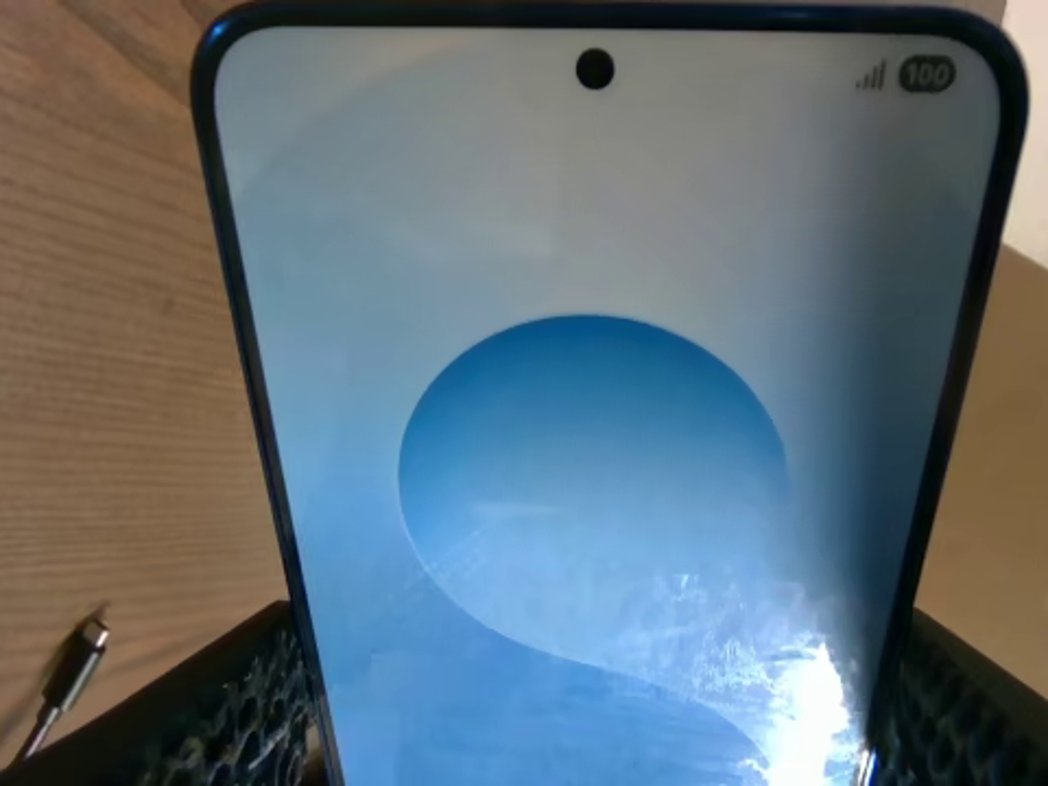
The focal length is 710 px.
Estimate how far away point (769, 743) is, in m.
0.094
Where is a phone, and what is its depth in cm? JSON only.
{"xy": [610, 225], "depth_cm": 7.1}
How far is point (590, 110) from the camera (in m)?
0.067
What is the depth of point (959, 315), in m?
0.072
